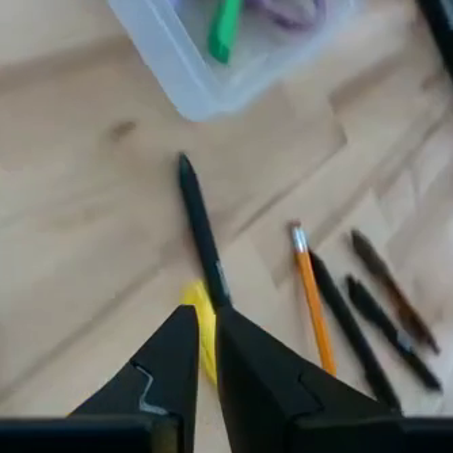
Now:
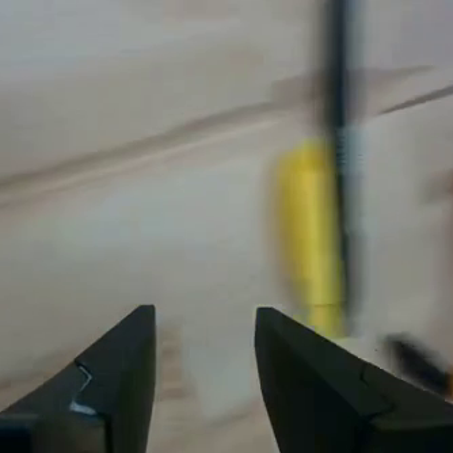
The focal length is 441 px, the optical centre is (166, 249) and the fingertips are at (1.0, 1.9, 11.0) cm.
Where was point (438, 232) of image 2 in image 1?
[291, 302]
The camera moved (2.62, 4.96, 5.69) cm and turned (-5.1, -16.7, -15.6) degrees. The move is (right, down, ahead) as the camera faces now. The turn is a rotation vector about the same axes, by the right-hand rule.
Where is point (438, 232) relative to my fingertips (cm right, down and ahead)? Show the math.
Same point in image 1: (291, 302)
Lens distortion: small
With the camera's turn undone = (291, 302) rotated by (5.1, 16.7, 15.6) degrees = (426, 321)
Shift in y = 321 - 232 = 89 px
Pixels from centre = 321 - 249 = 72 px
Depth = (focal length * move down - pixels from centre * move ahead) / shift = (441 * 4.96 - 72 * 5.69) / 89 = (2187.36 - 409.68) / 89 = 1777.68 / 89 = 20.0 cm
Right of the camera ≈ 12.5 cm
Down from the camera ≈ -0.8 cm
Offset = (right, down, depth) - fingertips = (12.5, -0.8, 20.0) - (1.0, 1.9, 11.0) = (11.5, -2.7, 9.0) cm
If I closed now, would that point be between the fingertips? no
